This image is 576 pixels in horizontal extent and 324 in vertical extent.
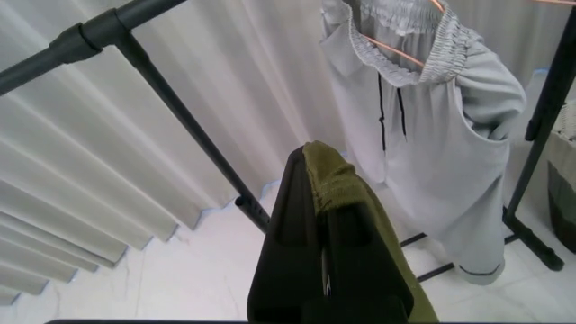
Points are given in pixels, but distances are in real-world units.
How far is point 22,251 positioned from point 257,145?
50.38 inches

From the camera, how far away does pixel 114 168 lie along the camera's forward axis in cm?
120.1

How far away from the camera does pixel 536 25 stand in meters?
1.17

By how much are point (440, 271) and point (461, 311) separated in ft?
0.46

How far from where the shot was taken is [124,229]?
1501 millimetres

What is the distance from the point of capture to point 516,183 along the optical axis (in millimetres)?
1127

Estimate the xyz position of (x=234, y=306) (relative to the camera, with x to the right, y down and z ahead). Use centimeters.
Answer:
(-22.0, 61.4, 124.7)

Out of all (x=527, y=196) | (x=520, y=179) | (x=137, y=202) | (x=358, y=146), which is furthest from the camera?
(x=137, y=202)

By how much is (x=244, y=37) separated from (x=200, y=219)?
3.363ft

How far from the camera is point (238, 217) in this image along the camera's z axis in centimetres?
154.5

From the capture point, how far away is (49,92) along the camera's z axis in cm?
96.3

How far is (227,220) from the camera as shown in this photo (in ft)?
5.12

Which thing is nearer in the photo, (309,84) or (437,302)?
(437,302)

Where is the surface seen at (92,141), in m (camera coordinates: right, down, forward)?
(-0.744, -0.083, 1.114)

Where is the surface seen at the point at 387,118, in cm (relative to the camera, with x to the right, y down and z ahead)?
(19.2, -8.5, 55.3)

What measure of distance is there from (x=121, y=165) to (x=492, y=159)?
1275 mm

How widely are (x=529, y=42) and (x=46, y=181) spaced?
6.873 feet

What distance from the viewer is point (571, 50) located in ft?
1.87

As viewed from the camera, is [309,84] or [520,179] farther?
[309,84]

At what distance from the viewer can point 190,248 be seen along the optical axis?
1525 mm

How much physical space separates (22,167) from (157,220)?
0.60 metres

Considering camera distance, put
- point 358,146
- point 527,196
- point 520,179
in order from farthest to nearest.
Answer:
point 527,196 → point 520,179 → point 358,146

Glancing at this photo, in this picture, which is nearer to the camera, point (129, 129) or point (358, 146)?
point (358, 146)
